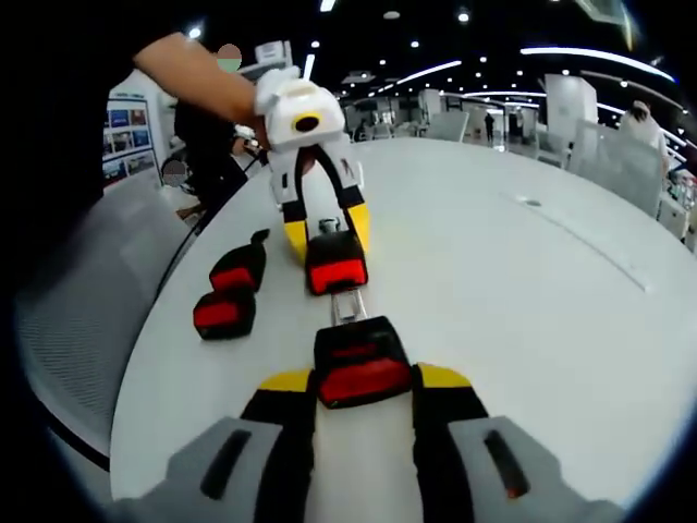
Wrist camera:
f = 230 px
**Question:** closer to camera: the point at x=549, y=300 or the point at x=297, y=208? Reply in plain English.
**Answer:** The point at x=549, y=300 is closer to the camera.

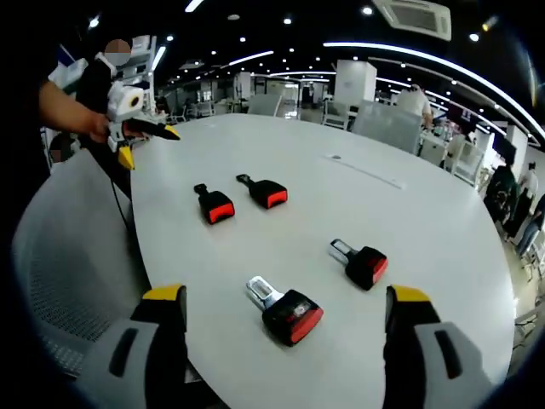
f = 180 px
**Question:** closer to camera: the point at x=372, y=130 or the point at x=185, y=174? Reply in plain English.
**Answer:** The point at x=185, y=174 is closer to the camera.

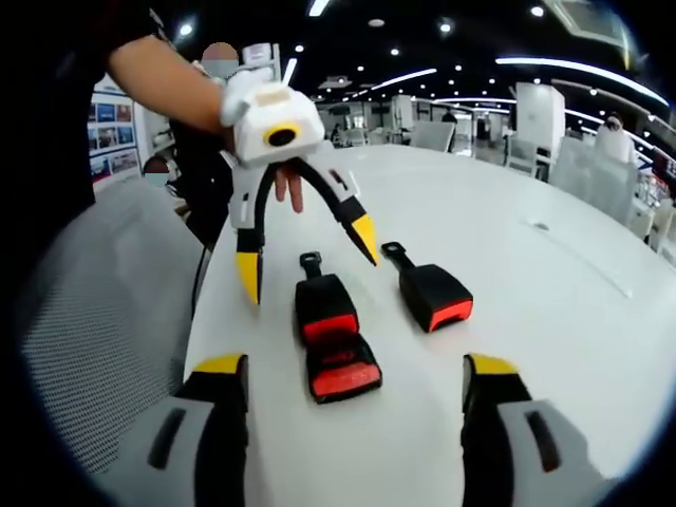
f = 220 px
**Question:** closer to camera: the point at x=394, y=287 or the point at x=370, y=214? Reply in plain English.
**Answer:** The point at x=394, y=287 is closer to the camera.

